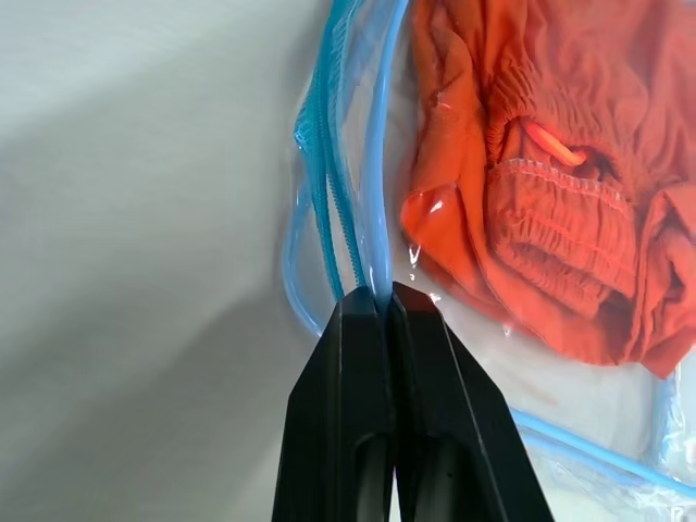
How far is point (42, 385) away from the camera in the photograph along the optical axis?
3.57 inches

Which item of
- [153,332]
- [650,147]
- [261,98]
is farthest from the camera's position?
[650,147]

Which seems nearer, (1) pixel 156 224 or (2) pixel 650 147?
(1) pixel 156 224

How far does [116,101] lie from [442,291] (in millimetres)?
111

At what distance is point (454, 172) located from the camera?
12.4cm

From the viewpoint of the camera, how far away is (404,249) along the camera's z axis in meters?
0.137

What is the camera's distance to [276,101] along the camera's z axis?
135 millimetres

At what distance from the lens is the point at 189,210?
4.48 inches

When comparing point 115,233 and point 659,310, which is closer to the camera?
point 115,233

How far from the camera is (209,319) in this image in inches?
4.26

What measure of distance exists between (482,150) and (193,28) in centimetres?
9.6

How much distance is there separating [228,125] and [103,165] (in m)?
0.036

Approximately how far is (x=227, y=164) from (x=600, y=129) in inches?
5.27

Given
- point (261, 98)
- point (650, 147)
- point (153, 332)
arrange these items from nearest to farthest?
point (153, 332) < point (261, 98) < point (650, 147)

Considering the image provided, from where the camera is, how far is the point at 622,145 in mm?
161

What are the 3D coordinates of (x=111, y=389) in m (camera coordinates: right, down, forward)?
(-0.052, 0.029, 0.095)

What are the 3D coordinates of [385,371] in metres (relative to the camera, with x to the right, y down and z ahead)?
(0.006, 0.017, 0.065)

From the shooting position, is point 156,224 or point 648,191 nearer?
point 156,224

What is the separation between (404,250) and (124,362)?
8.4cm

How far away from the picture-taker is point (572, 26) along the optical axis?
0.171 m

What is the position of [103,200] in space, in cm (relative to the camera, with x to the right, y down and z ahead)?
(-5.9, -1.5, 10.5)

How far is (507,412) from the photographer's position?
63mm

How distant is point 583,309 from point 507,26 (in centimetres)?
10.5
